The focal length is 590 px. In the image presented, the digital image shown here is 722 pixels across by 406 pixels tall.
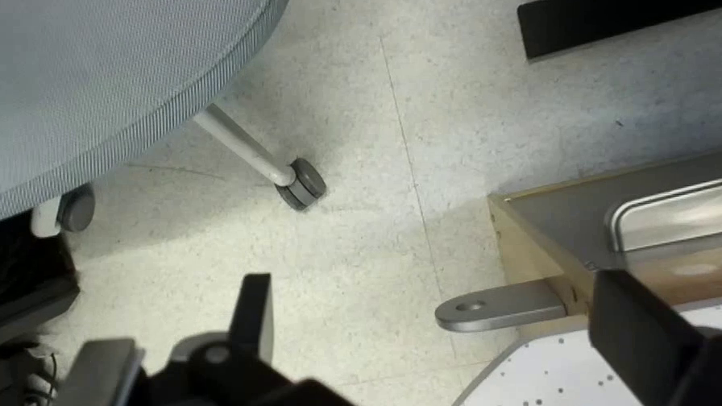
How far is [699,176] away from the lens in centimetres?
41.5

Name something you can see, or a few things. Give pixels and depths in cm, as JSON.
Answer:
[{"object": "chair", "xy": [62, 72], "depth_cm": 41.9}]

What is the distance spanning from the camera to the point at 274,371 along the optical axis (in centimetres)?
10.7

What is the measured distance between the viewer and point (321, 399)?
9.2 cm

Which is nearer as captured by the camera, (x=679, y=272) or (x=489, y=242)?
(x=679, y=272)

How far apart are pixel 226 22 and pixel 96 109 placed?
113 mm

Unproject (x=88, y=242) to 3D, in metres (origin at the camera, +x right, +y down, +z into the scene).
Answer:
(-0.439, 0.064, 0.931)

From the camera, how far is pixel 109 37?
1.348ft

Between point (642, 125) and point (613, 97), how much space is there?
5.3 cm

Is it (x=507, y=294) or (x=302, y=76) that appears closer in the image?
(x=507, y=294)

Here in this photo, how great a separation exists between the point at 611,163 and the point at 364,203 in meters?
0.337

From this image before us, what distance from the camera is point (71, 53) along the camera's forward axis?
0.416m

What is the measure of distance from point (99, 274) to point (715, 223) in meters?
0.850

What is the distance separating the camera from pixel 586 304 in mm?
319

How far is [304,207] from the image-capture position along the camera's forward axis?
0.831 m

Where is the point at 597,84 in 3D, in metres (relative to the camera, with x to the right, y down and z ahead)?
(0.311, -0.156, 0.802)

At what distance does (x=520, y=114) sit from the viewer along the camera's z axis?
0.818 meters
